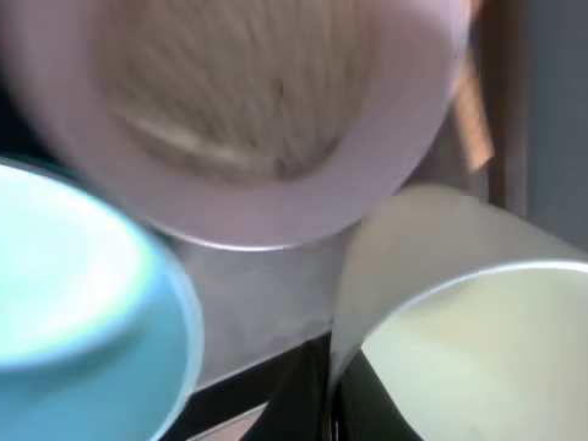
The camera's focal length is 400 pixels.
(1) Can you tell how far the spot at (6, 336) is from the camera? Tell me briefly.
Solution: The distance from the camera to the spot at (6, 336) is 6.1 in.
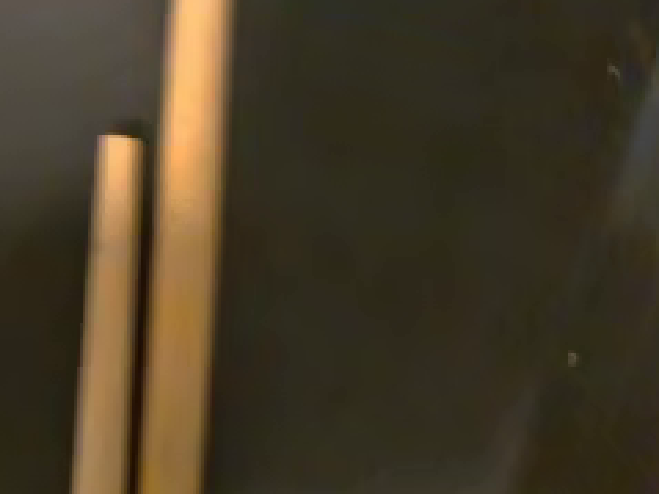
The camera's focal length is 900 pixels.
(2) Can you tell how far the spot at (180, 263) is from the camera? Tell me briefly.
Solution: The distance from the camera to the spot at (180, 263) is 4.4 in.
